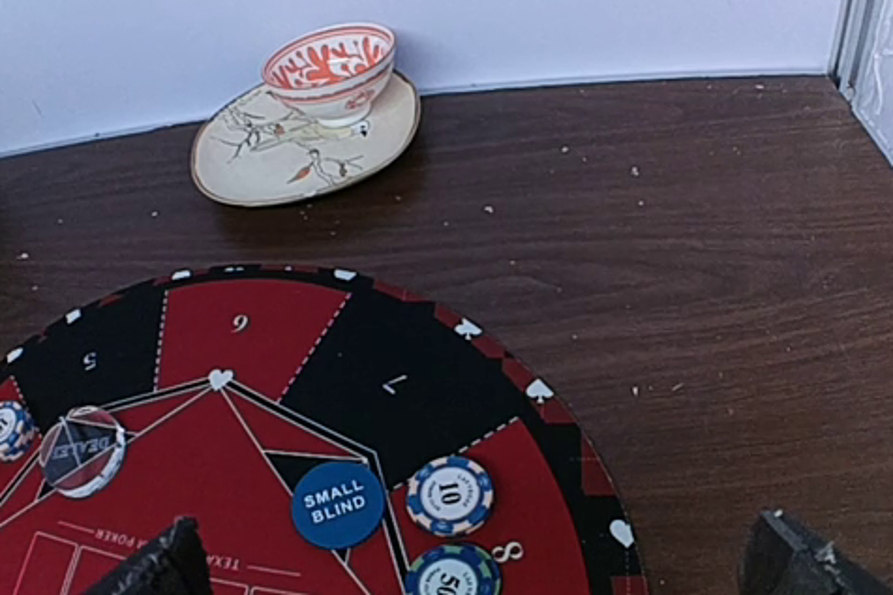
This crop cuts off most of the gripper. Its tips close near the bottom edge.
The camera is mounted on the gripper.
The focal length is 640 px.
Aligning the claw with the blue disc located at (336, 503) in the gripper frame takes 7 cm left and 16 cm down.
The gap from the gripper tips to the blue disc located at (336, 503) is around 23 cm.
